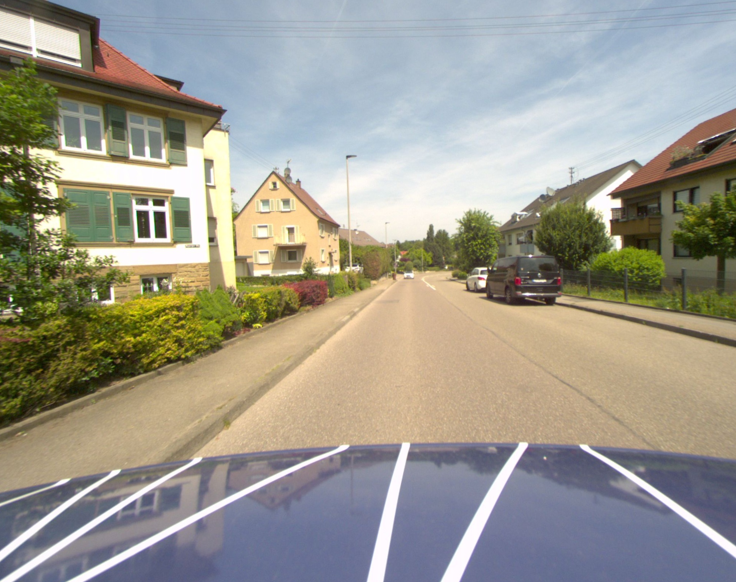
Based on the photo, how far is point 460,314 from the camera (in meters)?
11.8

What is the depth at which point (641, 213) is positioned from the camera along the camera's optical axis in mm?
22361

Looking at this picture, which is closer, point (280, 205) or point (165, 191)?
point (165, 191)

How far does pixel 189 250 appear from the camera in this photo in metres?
14.8

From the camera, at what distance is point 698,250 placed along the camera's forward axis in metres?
10.9

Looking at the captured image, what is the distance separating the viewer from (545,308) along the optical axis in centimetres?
1255

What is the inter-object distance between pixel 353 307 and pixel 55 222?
10.6 m

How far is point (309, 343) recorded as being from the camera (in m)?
7.48

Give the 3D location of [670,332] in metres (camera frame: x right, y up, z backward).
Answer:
(6.79, -0.94, -7.12)

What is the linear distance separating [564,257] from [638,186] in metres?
7.26

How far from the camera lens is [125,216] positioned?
13.4m

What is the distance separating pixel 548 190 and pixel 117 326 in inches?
1875

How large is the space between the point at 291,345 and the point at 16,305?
13.8ft

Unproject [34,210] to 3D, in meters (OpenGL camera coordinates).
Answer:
(-3.23, 0.81, -3.76)

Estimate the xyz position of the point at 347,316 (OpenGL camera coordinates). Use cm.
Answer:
(-60, -79, -1143)

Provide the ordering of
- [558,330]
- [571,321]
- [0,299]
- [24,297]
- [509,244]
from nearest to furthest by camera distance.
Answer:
[24,297] < [0,299] < [558,330] < [571,321] < [509,244]

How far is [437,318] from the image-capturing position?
36.2ft

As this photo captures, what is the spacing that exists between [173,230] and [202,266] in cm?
171

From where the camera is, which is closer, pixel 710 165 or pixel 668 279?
pixel 710 165

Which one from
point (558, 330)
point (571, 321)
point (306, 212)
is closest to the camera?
point (558, 330)

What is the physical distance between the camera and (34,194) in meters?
3.78

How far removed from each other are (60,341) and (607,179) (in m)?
36.3
